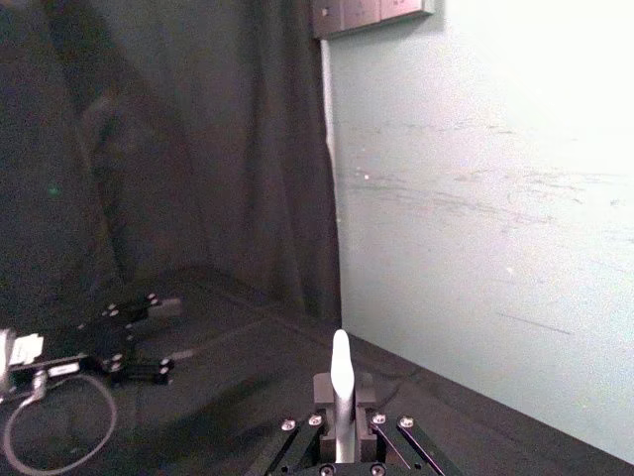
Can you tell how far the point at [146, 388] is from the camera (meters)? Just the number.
0.488

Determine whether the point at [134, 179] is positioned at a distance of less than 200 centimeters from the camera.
Yes

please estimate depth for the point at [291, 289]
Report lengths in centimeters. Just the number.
97.9

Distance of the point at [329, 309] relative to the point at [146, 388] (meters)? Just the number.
0.563

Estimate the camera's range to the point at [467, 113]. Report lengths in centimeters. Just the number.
67.7

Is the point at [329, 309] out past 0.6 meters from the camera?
Yes

